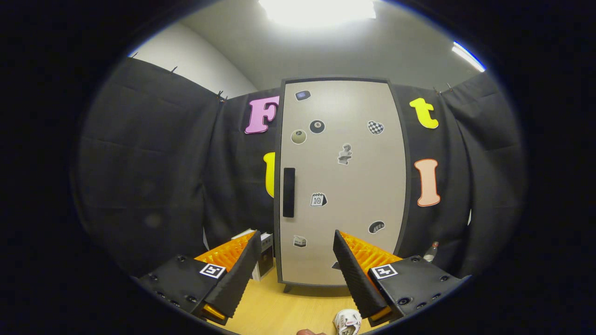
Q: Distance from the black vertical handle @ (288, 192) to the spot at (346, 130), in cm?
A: About 25.3 centimetres.
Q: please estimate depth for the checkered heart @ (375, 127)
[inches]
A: About 15.1 inches.
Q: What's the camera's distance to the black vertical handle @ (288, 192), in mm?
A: About 402 millimetres.
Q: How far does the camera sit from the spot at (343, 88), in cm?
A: About 41.0 centimetres.
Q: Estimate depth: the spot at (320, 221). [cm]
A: About 40.1 centimetres.
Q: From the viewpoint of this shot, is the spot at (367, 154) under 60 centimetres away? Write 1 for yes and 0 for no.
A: 1
